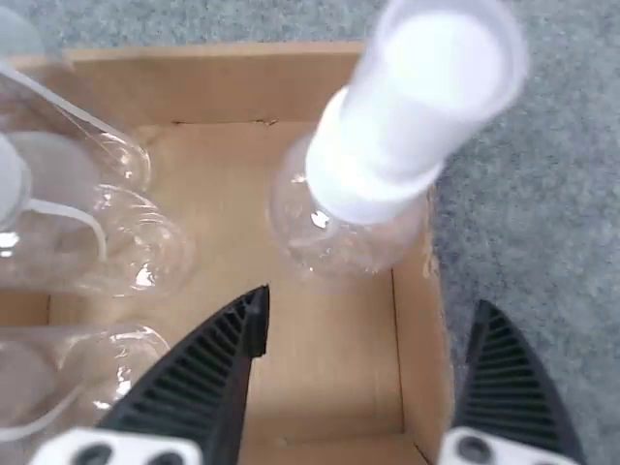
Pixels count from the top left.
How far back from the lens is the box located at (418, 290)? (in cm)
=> 15.7 cm
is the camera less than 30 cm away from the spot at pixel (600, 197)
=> Yes
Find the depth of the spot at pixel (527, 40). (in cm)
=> 22.7 cm
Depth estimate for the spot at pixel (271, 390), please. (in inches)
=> 7.1 in
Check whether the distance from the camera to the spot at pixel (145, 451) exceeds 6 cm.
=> Yes
